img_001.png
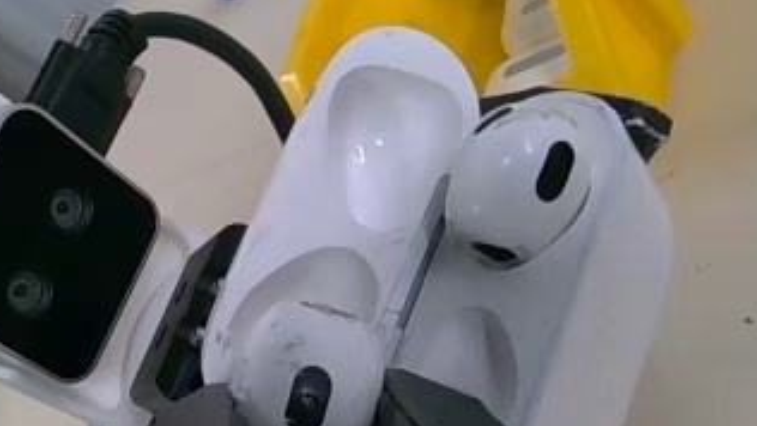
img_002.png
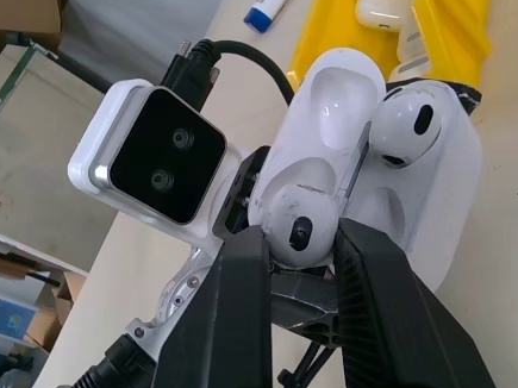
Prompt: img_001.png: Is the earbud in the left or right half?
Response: right

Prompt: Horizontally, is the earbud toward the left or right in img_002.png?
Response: right

